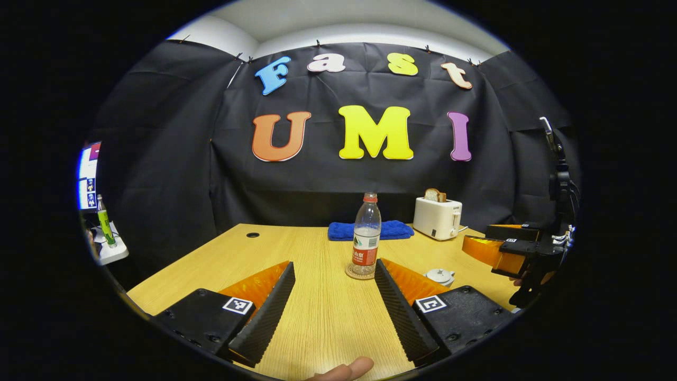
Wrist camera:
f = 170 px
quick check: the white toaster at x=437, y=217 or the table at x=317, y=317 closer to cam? It looks like the table is nearer.
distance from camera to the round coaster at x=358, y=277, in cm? It's about 33.8 cm away.
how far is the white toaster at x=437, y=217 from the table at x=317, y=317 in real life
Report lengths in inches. Somewhere around 21.1 in.
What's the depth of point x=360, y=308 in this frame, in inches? Around 9.1 in.
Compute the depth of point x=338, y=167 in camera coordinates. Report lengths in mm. The camera is 706 mm from point x=338, y=167.
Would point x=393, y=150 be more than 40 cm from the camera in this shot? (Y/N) Y
